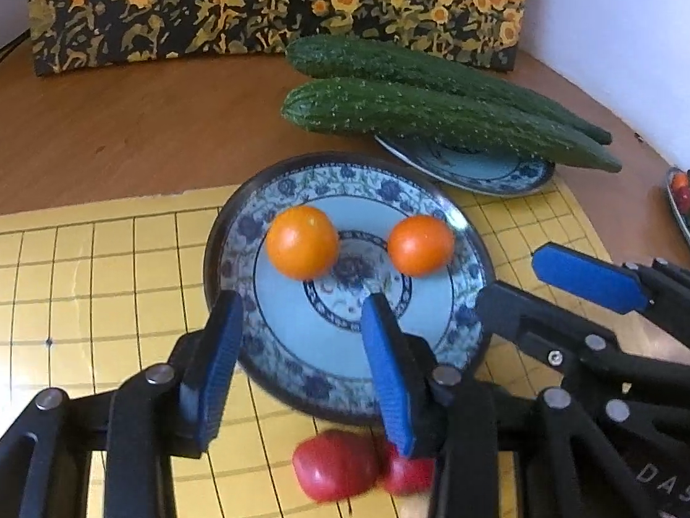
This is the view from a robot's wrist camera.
1. If y counts upward from the bottom of the image, does min(y of the orange near (303, 241), y of the red apple near (337, 465)) equal the y of the orange near (303, 241)?
No
2. For someone facing the lens head-on, which arm, left or right, could reach the blue-patterned plate near (509, 174) without crossing their body?
Left
3. Would the blue-patterned plate near (509, 174) mostly fit inside a crop of the image's right half?
Yes
4. Compared with the right side of the image, does the left side show less or more of the yellow grid board near (69, 297)?
More
